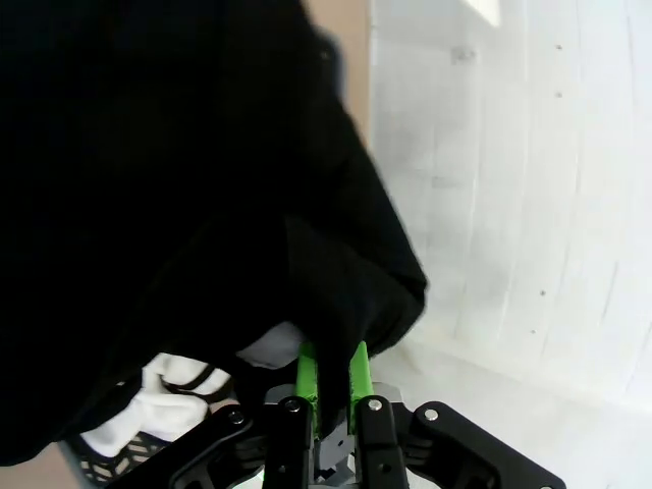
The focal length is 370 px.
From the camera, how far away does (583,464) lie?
3.542 ft

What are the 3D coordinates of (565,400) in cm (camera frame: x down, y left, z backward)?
(60.8, -95.0, -114.6)

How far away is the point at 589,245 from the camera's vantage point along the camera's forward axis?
1.04 meters

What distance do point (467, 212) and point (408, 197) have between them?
0.964 feet

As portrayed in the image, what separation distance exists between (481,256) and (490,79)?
0.69 metres

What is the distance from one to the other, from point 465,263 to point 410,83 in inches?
31.50

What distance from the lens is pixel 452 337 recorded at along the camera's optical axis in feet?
4.96

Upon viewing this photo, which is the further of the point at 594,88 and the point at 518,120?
the point at 518,120

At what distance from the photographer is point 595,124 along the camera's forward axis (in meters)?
0.94

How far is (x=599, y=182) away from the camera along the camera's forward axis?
978 mm

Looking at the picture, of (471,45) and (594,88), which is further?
(471,45)

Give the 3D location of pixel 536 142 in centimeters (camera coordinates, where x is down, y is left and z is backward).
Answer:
(-37.0, -74.6, -112.0)

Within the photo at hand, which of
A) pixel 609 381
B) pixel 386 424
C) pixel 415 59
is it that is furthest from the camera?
pixel 415 59

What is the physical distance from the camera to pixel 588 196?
1.02 m

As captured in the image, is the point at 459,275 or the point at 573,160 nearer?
the point at 573,160

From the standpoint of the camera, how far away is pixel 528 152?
3.783ft

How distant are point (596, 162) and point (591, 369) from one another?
75.1 centimetres

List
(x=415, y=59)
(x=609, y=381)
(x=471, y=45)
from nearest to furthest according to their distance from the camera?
(x=609, y=381) → (x=471, y=45) → (x=415, y=59)

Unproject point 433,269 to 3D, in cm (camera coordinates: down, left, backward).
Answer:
(9.7, -46.5, -154.0)

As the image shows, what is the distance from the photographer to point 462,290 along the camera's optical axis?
145.4cm

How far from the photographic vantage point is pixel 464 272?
56.58 inches

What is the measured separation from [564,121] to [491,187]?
385 mm

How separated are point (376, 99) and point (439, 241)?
713 millimetres
